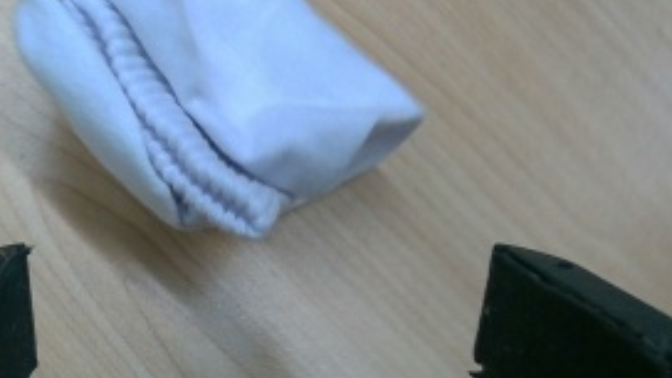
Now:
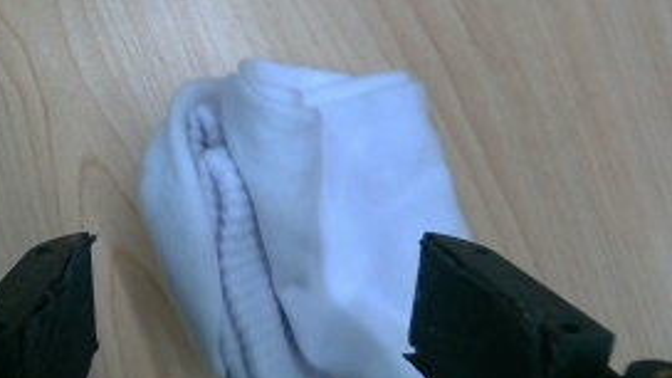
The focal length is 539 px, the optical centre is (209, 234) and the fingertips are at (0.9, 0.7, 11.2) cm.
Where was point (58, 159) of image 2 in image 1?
out of view
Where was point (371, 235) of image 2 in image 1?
[257, 56]
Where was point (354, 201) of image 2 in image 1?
[225, 24]
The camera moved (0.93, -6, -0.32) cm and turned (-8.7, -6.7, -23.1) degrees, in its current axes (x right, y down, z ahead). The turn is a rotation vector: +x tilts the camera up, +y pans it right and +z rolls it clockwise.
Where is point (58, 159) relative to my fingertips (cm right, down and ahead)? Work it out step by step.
Match in image 1: out of view, so can't triangulate
Depth ≈ 16.0 cm
Right of the camera = (x − centre x) × depth / focal length = (58 − 209) × 16.0 / 539 = -4.5 cm
Down from the camera = (y − centre y) × depth / focal length = (159 − 234) × 16.0 / 539 = -2.2 cm
Offset = (right, down, depth) − fingertips = (-4.5, -2.2, 16.0) − (0.9, 0.7, 11.2) = (-5.4, -2.9, 4.8) cm
If I closed now, would that point be between the fingertips? no
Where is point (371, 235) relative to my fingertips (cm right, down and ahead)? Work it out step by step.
Match in image 1: (257, 56)
Lens distortion: small
Without the rotation = (257, 56) rotated by (8.7, 6.7, 23.1) degrees = (415, 6)
Parallax in y = 6 − 235 = -229 px
Pixels from centre = 6 − 234 = -228 px
Depth = (focal length × move down − pixels from centre × move ahead) / parallax = (539 × (-6) − (-228) × (-0.32)) / (-229) = (-3234 − 72.96) / (-229) = -3306.96 / (-229) = 14.4 cm
Right of the camera = (x − centre x) × depth / focal length = (371 − 209) × 14.4 / 539 = 4.3 cm
Down from the camera = (y − centre y) × depth / focal length = (235 − 234) × 14.4 / 539 = 0.0 cm
Offset = (right, down, depth) − fingertips = (4.3, 0.0, 14.4) − (0.9, 0.7, 11.2) = (3.4, -0.7, 3.2) cm
If I closed now, would that point be between the fingertips? no
